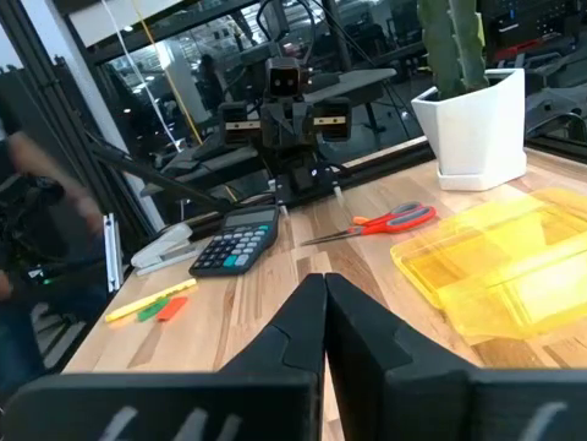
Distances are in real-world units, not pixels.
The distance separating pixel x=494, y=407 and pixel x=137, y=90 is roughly 3.991 meters.
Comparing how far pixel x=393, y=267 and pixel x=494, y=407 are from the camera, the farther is pixel x=393, y=267.
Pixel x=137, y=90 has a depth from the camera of 3.561 meters.
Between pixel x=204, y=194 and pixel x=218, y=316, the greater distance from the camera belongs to pixel x=204, y=194.
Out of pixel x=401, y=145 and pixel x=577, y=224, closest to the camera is pixel x=577, y=224.
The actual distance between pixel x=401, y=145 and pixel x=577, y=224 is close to 0.483 meters.
